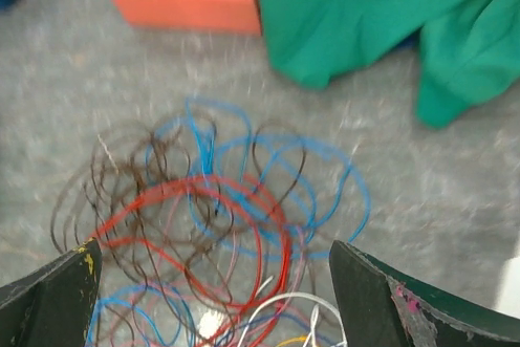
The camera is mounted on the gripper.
Splitting the image down the middle, would the right piece hold more or less of the green garment at x=498, y=37 than the left piece? -> More
When the green garment at x=498, y=37 is dragged toward the photo's centre, which side of it leads, left or right? -> Left
